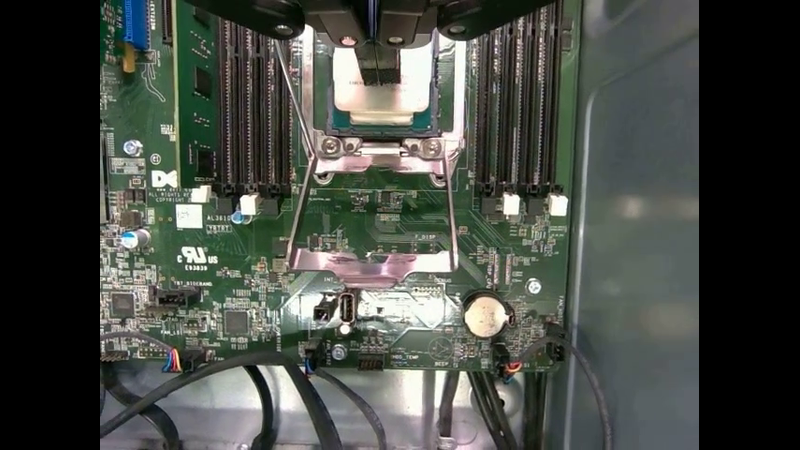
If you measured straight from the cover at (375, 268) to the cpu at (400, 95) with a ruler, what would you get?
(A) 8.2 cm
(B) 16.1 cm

A

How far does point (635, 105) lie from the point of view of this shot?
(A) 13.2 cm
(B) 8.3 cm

A

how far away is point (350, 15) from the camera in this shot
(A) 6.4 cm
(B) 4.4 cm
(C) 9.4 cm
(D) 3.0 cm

C

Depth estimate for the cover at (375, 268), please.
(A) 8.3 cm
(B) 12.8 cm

B

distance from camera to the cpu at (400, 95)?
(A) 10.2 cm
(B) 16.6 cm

B

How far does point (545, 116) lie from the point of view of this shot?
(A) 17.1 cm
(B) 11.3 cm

A

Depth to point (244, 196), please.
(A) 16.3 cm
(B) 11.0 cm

A

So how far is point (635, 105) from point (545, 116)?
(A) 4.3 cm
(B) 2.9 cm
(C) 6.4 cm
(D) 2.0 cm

A

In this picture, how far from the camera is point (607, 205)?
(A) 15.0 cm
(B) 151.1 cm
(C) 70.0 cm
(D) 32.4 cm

A

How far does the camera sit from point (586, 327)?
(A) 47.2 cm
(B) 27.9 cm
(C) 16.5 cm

C

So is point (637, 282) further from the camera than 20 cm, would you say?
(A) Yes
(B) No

B

